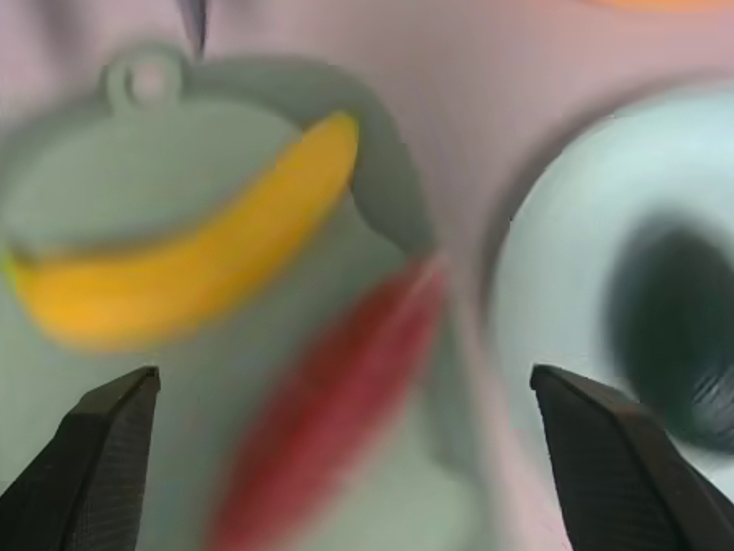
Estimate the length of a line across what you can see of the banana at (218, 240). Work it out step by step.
Real size: about 13.9 cm
Opposite edges: (32, 319), (346, 187)
Apparent size = sqrt((346 - 32)^2 + (319 - 187)^2) = 341 px
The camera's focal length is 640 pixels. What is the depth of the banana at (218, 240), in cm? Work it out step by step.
Depth = focal length * real size / apparent size = 640 * 13.9 / 341 = 26.1 cm
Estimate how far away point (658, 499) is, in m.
0.08
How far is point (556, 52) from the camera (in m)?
0.28
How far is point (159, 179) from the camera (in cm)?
27.6
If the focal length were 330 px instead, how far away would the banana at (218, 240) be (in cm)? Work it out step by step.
Depth = focal length * real size / apparent size = 330 * 13.9 / 341 = 13.5 cm
